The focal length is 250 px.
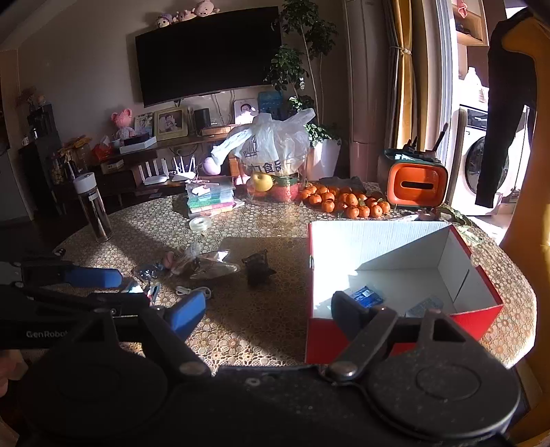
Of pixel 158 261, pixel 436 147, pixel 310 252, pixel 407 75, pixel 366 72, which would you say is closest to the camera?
pixel 310 252

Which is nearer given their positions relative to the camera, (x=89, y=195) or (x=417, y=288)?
(x=417, y=288)

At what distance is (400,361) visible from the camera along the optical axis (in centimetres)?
5.5

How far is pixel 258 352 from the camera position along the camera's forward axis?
351mm

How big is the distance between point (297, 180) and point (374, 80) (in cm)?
123.7

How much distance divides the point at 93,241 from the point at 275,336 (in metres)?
0.644

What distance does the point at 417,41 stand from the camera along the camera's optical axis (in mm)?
1043

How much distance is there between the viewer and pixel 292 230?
622 mm

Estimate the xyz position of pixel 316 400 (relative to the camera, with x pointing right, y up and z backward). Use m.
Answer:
(0.010, -0.036, -0.047)

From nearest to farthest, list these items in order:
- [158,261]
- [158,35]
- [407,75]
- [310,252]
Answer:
[310,252] < [158,261] < [407,75] < [158,35]

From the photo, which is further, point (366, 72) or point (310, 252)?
point (366, 72)

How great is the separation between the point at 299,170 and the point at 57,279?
0.651 metres

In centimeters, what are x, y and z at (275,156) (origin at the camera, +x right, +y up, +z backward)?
(1.5, 20.5, -64.9)

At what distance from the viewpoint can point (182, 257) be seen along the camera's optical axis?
0.479m

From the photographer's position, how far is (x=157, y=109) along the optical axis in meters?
1.936

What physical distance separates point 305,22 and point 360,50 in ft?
1.411

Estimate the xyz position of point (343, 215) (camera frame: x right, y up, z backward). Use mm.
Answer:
(194, 50, -649)

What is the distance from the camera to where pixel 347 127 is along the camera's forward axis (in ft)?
5.841

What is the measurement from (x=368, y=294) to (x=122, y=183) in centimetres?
217.7

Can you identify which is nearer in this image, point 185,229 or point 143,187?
point 185,229

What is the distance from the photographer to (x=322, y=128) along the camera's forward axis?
1.705 m

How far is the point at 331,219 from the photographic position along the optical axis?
654mm

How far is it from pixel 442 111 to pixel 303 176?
1.236 metres
